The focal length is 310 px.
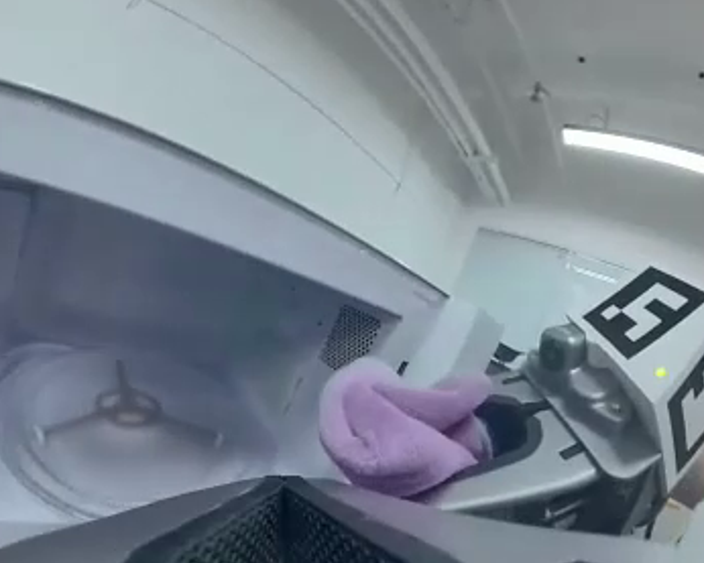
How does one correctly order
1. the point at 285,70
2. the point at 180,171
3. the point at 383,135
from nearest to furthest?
the point at 180,171, the point at 285,70, the point at 383,135

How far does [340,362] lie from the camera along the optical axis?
0.844 feet

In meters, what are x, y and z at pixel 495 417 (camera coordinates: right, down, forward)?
(0.086, 0.076, 0.167)

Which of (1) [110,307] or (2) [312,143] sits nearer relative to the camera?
(1) [110,307]

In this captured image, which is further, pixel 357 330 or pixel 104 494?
pixel 357 330

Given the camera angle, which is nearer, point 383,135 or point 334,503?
point 334,503

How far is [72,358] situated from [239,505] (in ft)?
1.092

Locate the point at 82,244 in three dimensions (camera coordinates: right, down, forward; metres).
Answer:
(-0.299, -0.053, 0.267)

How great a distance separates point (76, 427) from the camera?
0.535 ft

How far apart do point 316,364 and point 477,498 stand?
186 mm

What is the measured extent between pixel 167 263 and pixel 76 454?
249 millimetres

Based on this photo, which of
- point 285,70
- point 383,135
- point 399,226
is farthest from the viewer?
point 399,226

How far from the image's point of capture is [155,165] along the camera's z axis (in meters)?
0.101

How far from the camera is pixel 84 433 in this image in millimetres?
161

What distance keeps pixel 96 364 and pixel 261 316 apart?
206mm

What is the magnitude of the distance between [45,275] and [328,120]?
233.5 centimetres

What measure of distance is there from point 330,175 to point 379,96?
895 millimetres

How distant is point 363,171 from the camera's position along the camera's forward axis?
102.94 inches

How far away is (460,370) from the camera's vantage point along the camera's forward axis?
0.249 metres

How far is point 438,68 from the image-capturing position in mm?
2136

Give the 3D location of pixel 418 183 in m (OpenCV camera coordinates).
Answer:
(0.689, -1.000, 3.214)

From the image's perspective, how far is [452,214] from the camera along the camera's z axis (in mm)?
3865

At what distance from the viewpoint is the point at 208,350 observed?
0.392 meters
